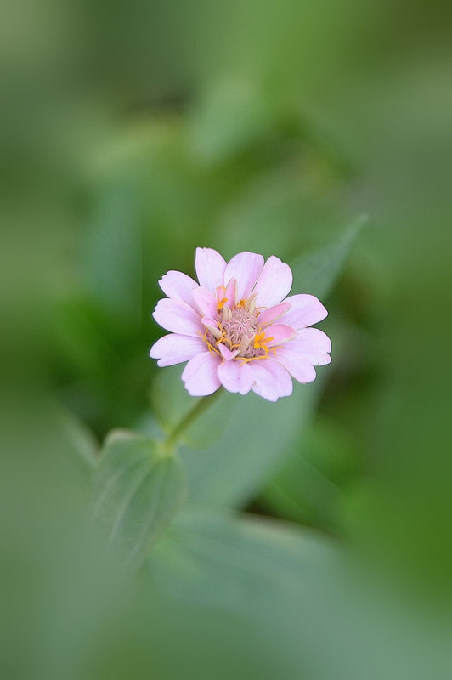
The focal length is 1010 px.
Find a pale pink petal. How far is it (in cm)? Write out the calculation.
Position in the image: (176, 348)
Opposite edges: (149, 354), (205, 343)
Size in the image = sqrt((205 - 149)**2 + (354 - 343)**2) = 57 px
Actual size ~ 1.4 cm
Distance = focal length * actual size / size in the image = 1010 * 1.4 / 57 = 24.8 cm
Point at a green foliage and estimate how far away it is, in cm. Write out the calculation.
Position in the image: (135, 494)
Opposite edges: (132, 565), (138, 438)
Size in the image = sqrt((138 - 132)**2 + (565 - 438)**2) = 127 px
Actual size ~ 3.5 cm
Distance = focal length * actual size / size in the image = 1010 * 3.5 / 127 = 27.8 cm
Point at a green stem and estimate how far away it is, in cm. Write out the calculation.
Position in the image: (191, 417)
Opposite edges: (165, 446), (220, 388)
Size in the image = sqrt((220 - 165)**2 + (446 - 388)**2) = 80 px
Actual size ~ 2.2 cm
Distance = focal length * actual size / size in the image = 1010 * 2.2 / 80 = 27.8 cm
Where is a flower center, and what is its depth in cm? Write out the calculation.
Position in the image: (238, 331)
Opposite edges: (218, 296), (264, 357)
Size in the image = sqrt((264 - 218)**2 + (357 - 296)**2) = 76 px
Actual size ~ 2.0 cm
Distance = focal length * actual size / size in the image = 1010 * 2.0 / 76 = 26.6 cm
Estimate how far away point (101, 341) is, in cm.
38.8
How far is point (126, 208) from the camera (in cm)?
39.1
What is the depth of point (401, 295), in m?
0.410
